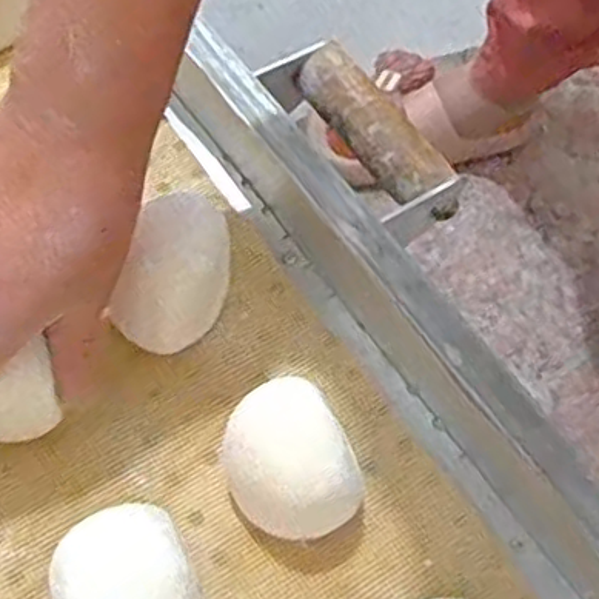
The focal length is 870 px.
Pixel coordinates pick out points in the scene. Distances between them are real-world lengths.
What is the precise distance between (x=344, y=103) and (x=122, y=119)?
0.667 feet

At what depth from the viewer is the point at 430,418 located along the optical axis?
414mm

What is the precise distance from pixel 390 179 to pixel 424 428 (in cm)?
13.2

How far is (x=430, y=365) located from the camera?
421 millimetres

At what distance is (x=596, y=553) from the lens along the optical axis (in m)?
0.380

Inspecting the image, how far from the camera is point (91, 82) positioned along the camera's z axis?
0.963ft

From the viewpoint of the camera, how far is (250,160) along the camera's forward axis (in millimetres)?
468

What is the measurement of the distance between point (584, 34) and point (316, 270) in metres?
0.490

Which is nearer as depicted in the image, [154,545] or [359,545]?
[154,545]

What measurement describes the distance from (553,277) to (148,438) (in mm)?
619

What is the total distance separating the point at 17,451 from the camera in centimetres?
37.3

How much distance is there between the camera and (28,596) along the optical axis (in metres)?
0.348

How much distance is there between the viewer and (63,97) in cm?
29.1

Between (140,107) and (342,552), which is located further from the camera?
(342,552)

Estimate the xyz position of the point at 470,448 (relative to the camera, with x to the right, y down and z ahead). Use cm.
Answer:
(7.7, 6.8, 40.8)

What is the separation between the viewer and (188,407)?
400 mm

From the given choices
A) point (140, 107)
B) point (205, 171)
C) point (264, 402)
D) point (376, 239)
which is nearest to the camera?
point (140, 107)

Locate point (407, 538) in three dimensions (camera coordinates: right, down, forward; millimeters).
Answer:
(46, 104, 387)

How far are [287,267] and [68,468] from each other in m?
0.149

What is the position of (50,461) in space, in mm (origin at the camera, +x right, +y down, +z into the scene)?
(-110, 71, 373)

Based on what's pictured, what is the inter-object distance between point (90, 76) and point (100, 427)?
163 mm

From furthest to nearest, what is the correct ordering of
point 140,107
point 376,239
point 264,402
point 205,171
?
point 205,171
point 376,239
point 264,402
point 140,107

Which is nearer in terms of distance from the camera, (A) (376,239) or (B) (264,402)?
(B) (264,402)
